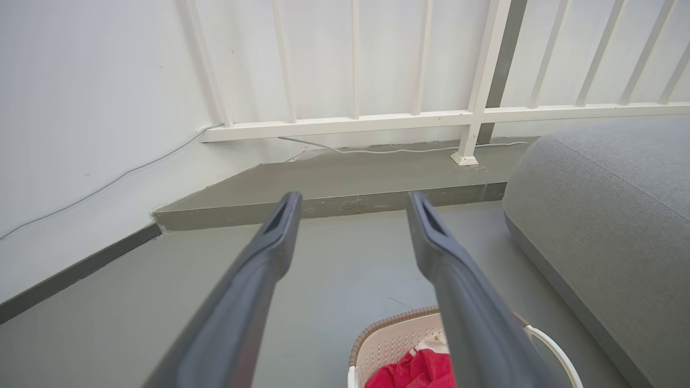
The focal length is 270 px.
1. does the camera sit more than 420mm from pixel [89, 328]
Yep
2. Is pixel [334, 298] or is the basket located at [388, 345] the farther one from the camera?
Looks like pixel [334, 298].
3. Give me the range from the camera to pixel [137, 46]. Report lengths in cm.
It's roughly 57.7cm from the lens.
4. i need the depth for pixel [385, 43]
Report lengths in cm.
Somewhere near 90.5cm.
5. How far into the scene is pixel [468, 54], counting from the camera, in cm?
94.9cm, roughly.
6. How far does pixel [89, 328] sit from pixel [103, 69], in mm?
That's roughly 563mm.
